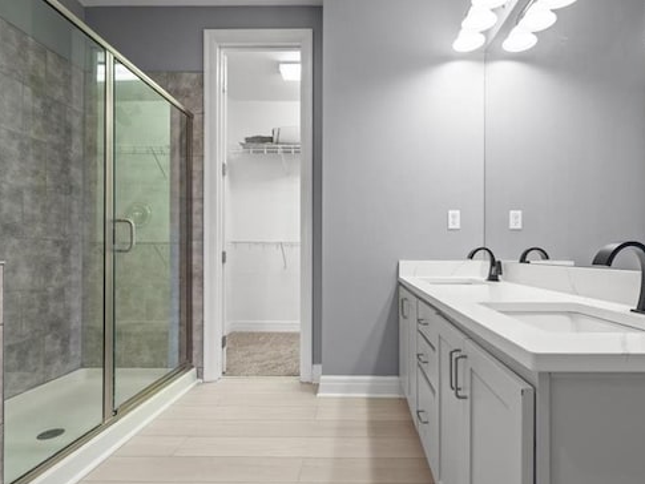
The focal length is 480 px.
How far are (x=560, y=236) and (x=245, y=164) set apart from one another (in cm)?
386

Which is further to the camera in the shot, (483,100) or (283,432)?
(483,100)

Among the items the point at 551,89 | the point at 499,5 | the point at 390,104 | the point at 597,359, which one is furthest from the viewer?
the point at 390,104

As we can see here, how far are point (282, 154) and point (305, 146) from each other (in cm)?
194

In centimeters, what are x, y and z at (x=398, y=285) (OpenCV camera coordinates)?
(46, 26, 284)

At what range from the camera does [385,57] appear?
2.89 meters

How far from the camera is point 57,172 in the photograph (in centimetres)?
228

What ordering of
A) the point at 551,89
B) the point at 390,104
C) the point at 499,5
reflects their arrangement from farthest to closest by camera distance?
the point at 390,104 → the point at 499,5 → the point at 551,89

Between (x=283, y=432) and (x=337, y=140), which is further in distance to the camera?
(x=337, y=140)

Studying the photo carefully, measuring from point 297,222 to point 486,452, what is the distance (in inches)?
170

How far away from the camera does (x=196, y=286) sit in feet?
10.7

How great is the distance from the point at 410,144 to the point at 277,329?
292 cm

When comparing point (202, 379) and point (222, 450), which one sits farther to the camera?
point (202, 379)

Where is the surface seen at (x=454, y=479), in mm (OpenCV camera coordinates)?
(353, 635, 1244)

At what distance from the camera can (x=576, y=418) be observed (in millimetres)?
661

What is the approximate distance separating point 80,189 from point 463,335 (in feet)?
6.46

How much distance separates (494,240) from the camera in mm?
2648

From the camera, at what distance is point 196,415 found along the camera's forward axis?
260cm

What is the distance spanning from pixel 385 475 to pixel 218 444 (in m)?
0.80

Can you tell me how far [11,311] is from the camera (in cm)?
199

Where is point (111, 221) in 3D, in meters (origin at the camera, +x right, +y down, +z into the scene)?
(-1.04, -0.10, 2.44)

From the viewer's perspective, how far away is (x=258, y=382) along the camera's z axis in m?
3.23

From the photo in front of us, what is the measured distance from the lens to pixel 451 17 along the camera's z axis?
286 centimetres
